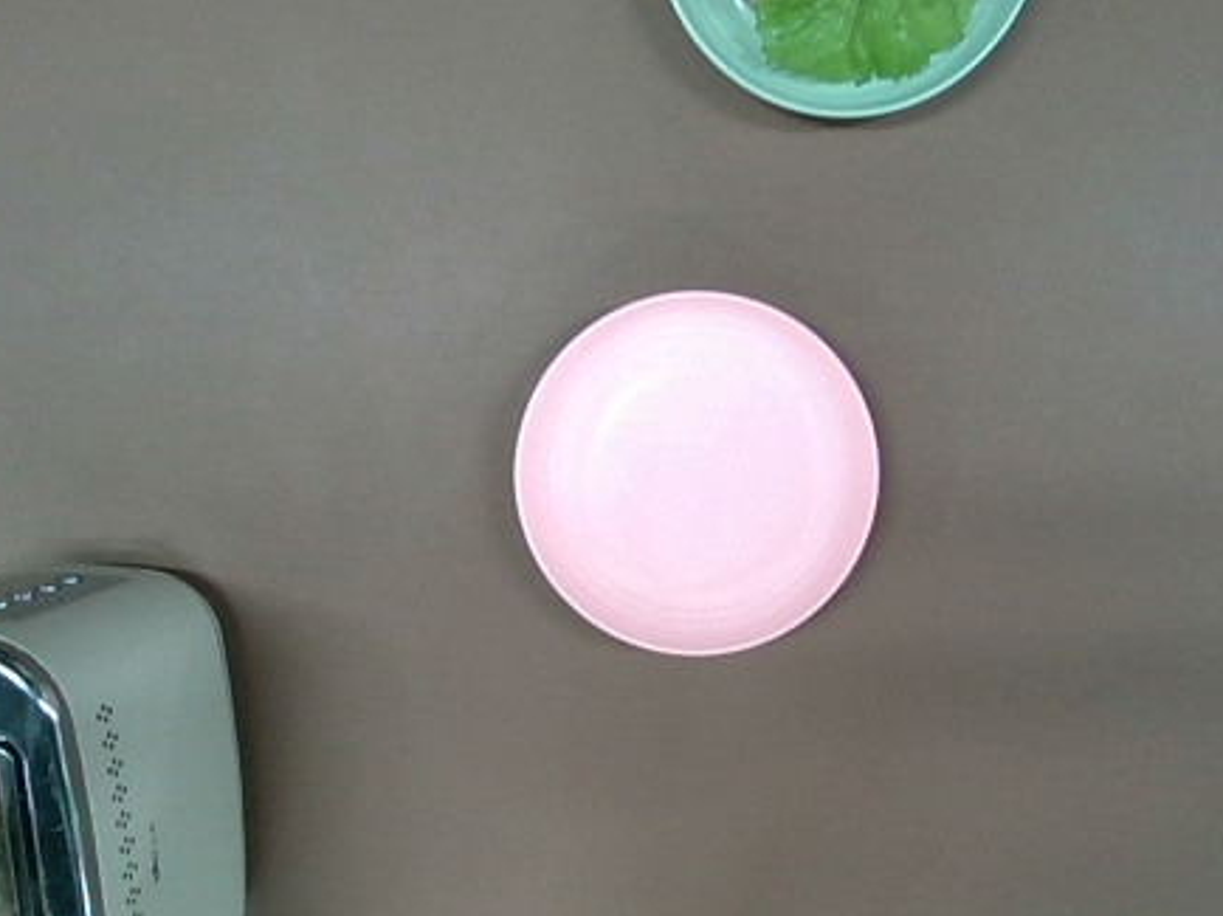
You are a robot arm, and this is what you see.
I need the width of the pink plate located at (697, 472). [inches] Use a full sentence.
The span of the pink plate located at (697, 472) from edge to edge is 7.7 inches.
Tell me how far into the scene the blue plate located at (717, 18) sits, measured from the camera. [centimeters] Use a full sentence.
The blue plate located at (717, 18) has a depth from the camera of 56.3 centimeters.
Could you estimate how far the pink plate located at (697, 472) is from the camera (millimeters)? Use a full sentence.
From the viewpoint of this photo, the pink plate located at (697, 472) is 609 millimeters away.
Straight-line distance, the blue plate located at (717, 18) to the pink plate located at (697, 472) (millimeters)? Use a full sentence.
Taking depth into account, the blue plate located at (717, 18) and the pink plate located at (697, 472) are 235 millimeters apart.
